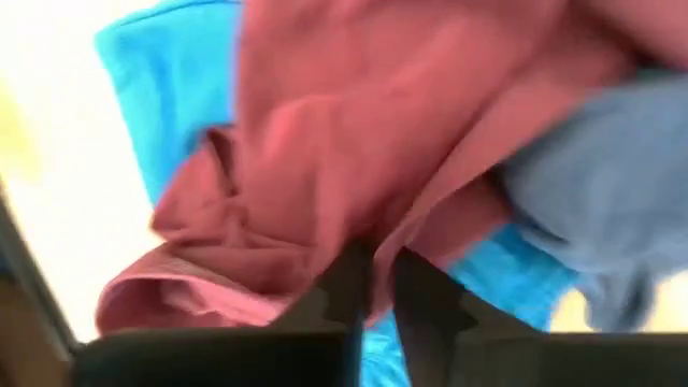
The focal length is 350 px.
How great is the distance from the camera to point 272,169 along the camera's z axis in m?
0.123

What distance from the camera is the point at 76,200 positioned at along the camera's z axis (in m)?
0.193

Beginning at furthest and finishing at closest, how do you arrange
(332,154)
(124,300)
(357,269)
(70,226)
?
1. (70,226)
2. (124,300)
3. (332,154)
4. (357,269)

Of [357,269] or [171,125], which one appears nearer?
[357,269]

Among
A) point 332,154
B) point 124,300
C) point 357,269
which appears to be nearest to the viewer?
point 357,269

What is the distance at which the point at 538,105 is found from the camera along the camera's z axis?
9.0 cm

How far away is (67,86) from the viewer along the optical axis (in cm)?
17.9

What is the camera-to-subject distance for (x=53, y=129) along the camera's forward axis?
7.37 inches

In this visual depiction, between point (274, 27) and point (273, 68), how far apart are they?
0.013m

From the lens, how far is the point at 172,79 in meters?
0.142

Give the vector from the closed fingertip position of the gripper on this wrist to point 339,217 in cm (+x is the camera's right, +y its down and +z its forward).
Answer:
(-1.3, -1.1, 0.1)

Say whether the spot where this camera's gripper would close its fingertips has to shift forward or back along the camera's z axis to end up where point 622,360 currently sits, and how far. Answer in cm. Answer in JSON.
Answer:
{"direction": "back", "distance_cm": 7.4}

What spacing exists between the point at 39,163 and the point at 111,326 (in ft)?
0.381

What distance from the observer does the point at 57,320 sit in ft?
0.687

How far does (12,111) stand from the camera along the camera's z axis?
190 millimetres

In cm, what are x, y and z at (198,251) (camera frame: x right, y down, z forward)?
(-5.9, 2.2, 13.7)

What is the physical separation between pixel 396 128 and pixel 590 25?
0.059 meters

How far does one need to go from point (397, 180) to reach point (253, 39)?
68 millimetres

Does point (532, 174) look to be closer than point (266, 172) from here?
Yes

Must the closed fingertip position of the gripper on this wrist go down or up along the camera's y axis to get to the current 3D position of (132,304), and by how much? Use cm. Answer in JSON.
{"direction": "down", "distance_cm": 2.8}

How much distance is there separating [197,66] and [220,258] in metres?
0.077

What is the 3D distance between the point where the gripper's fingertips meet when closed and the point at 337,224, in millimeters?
16

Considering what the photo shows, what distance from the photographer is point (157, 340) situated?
34 mm

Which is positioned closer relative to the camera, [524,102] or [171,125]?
[524,102]

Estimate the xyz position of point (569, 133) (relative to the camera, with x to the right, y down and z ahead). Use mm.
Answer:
(59, -16, 91)

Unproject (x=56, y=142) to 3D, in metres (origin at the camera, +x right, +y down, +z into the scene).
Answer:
(-0.159, -0.029, 0.188)
